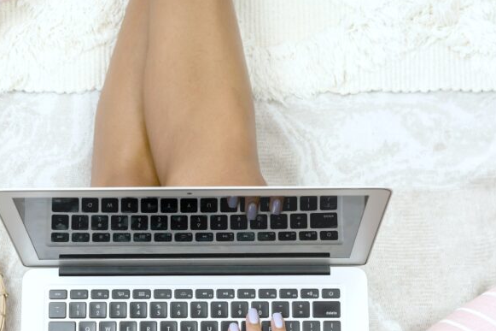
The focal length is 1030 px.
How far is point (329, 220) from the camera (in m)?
0.899
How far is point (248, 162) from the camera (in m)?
1.028
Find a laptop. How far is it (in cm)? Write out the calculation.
Position in the image: (190, 313)
Opposite edges: (23, 313), (365, 330)
Size in pixels = √((365 - 23)² + (330 - 313)²) = 342 px
Real size ≈ 31.7 cm
Depth = focal length × real size / size in pixels = 1030 × 31.7 / 342 = 95.5 cm
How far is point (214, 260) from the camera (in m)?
0.958
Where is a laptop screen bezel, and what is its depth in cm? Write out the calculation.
Position in the image: (35, 259)
Opposite edges: (0, 217), (381, 221)
Size in pixels = √((381 - 0)² + (221 - 217)²) = 381 px
Real size ≈ 33.2 cm
Depth = focal length × real size / size in pixels = 1030 × 33.2 / 381 = 89.8 cm
